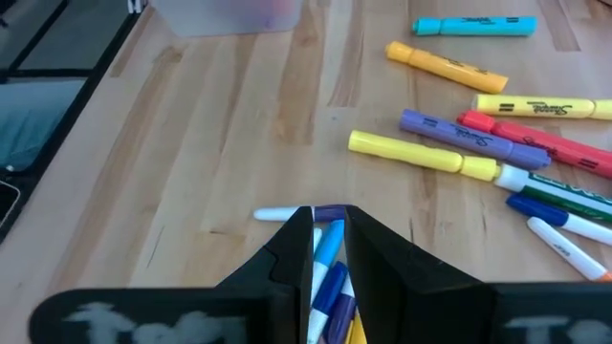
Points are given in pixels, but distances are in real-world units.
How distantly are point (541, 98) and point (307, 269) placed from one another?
29.9cm

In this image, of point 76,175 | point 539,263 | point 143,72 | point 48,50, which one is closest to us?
point 539,263

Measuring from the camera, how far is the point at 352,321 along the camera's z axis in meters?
0.211

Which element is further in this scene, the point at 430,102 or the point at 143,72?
the point at 143,72

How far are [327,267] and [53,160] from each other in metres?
0.308

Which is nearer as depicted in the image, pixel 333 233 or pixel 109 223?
pixel 333 233

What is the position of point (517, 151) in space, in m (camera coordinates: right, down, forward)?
(0.174, -0.016, 0.252)

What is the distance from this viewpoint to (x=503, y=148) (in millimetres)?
254

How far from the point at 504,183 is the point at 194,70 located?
340 millimetres

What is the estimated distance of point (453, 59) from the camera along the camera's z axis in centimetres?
32.8

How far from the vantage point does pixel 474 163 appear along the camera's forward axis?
24.9cm

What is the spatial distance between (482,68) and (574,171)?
0.426 ft

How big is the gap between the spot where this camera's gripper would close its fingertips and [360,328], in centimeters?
13.3

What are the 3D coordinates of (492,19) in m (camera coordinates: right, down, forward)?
(0.201, -0.162, 0.328)

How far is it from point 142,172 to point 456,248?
0.944ft

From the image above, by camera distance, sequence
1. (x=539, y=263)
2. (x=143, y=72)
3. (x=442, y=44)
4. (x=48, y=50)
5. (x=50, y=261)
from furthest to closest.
(x=48, y=50) > (x=143, y=72) > (x=442, y=44) > (x=50, y=261) > (x=539, y=263)

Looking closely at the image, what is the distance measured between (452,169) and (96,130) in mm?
363

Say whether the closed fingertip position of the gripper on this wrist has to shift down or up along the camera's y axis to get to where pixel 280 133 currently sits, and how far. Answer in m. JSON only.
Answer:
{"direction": "up", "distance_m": 0.056}

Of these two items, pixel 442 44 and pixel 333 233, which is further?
pixel 442 44

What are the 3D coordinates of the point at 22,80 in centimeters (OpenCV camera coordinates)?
(-154.3, -50.0, 169.9)

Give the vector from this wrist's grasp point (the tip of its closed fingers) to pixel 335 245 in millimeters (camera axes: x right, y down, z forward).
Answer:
(13, 37, 128)

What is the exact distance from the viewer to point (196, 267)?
0.250m

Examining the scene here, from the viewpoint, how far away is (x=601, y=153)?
24.0cm

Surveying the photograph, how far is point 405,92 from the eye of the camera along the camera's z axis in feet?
1.030

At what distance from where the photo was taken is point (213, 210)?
0.898 ft

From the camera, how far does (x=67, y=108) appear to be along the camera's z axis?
36.4cm

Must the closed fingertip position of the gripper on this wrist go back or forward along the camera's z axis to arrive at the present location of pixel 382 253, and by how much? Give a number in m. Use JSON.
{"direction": "back", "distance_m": 0.037}
